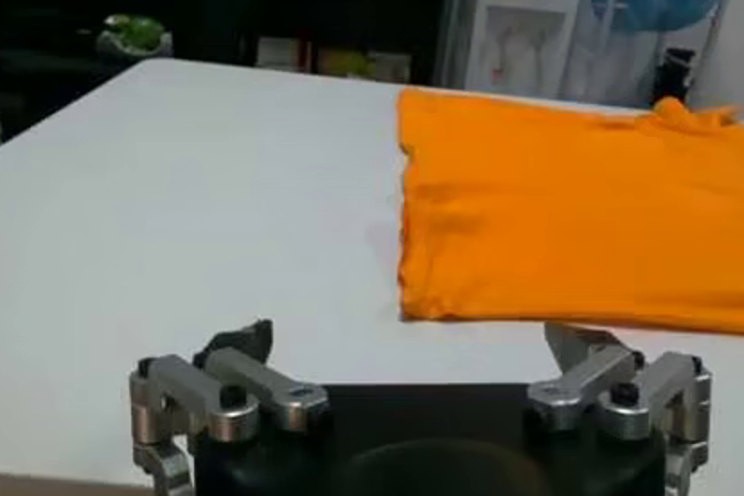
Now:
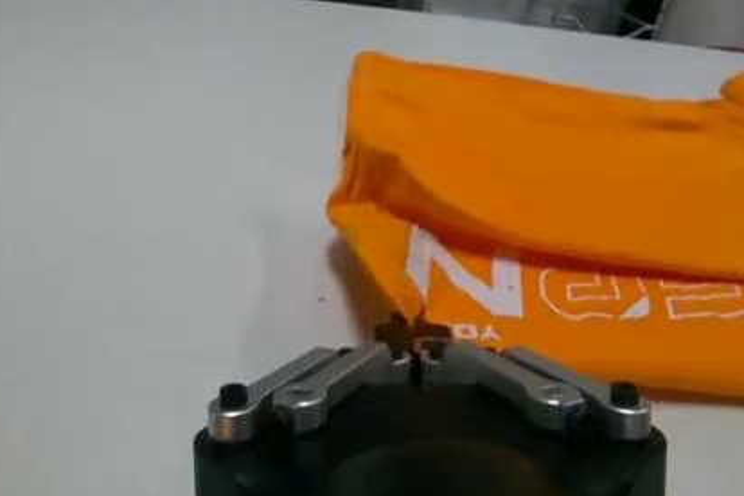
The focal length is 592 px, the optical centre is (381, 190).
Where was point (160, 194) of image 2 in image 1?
[293, 197]
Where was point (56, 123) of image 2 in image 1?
[213, 156]
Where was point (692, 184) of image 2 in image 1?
[682, 202]
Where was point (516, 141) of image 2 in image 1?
[544, 173]
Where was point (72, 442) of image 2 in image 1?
[267, 312]
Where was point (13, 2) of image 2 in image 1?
[162, 84]
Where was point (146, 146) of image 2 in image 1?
[277, 171]
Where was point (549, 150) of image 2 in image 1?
[569, 179]
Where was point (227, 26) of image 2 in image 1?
[318, 100]
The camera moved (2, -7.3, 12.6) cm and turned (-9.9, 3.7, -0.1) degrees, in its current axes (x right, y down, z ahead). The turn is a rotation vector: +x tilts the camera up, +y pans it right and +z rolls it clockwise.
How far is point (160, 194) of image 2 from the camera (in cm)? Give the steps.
Match in image 1: (293, 197)
Lens distortion: small
Corrected for the turn = (293, 197) rotated by (9.9, -3.7, 0.1) degrees = (252, 93)
Disparity in y = 93 - 194 = -101 px
Pixels from centre = 93 - 190 = -97 px
Depth = (focal length × move down - pixels from centre × move ahead) / disparity = (592 × (-7.3) - (-97) × 12.6) / (-101) = (-4321.6 - (-1222.2)) / (-101) = -3099.4 / (-101) = 30.7 cm
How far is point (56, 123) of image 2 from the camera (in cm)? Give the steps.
Match in image 1: (213, 156)
Lens distortion: small
Corrected for the turn = (213, 156) rotated by (9.9, -3.7, 0.1) degrees = (166, 49)
Disparity in x = 166 - 56 = 110 px
Pixels from centre = 166 - 381 = -215 px
Depth = (focal length × move right - pixels from centre × move ahead) / disparity = (592 × 2 - (-215) × 12.6) / 110 = (1184 - (-2709)) / 110 = 3893 / 110 = 35.4 cm
